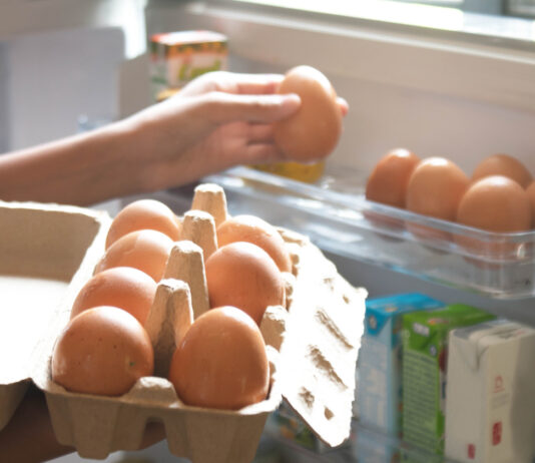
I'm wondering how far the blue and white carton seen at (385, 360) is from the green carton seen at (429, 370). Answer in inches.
1.9 in
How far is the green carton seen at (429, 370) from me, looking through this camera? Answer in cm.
115.0 cm
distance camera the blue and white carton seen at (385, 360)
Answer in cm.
118.3 cm
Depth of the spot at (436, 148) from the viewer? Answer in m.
1.271 m
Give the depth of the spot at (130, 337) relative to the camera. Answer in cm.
72.0 cm
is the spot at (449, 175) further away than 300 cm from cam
no
